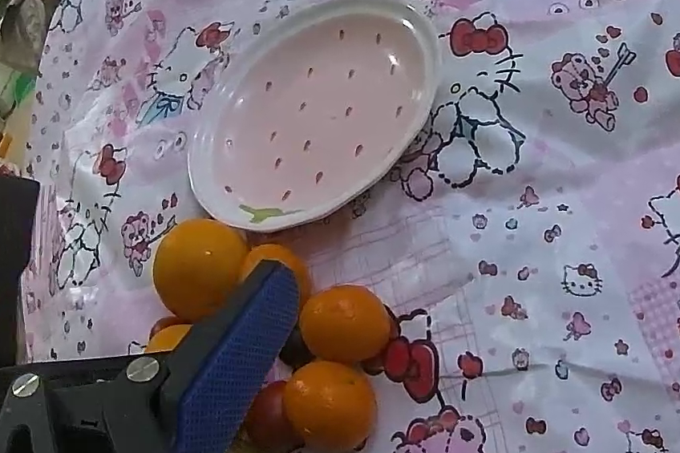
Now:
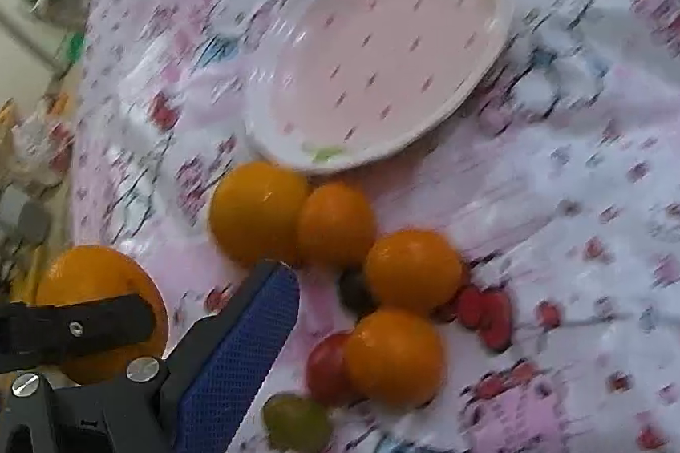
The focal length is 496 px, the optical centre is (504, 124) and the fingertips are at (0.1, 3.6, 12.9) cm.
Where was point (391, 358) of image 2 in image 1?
[327, 404]
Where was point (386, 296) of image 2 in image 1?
[319, 348]
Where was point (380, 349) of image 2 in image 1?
[316, 396]
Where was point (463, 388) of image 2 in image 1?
[393, 433]
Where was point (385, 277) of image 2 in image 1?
[319, 330]
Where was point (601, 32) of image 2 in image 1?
[522, 102]
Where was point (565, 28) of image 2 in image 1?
[488, 99]
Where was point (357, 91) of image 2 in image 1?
[293, 155]
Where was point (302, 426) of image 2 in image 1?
out of view
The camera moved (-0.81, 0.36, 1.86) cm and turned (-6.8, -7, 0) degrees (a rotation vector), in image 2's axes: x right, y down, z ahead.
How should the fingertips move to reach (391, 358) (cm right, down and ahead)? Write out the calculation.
Match in image 1: (327, 404)
Lens distortion: too large to triangulate
Depth ≈ 17.6 cm
Right of the camera ≈ -4.4 cm
Down from the camera ≈ 9.2 cm
Offset = (right, down, depth) - fingertips = (-4.4, 9.2, 17.6) - (0.1, 3.6, 12.9) = (-4.5, 5.6, 4.7) cm
Would the fingertips close on that exact spot? no
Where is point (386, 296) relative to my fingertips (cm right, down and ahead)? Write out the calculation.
Match in image 1: (319, 348)
Lens distortion: too large to triangulate
Depth ≈ 20.2 cm
Right of the camera ≈ -5.1 cm
Down from the camera ≈ 7.5 cm
Offset = (right, down, depth) - fingertips = (-5.1, 7.5, 20.2) - (0.1, 3.6, 12.9) = (-5.2, 3.9, 7.3) cm
Would the fingertips close on that exact spot? no
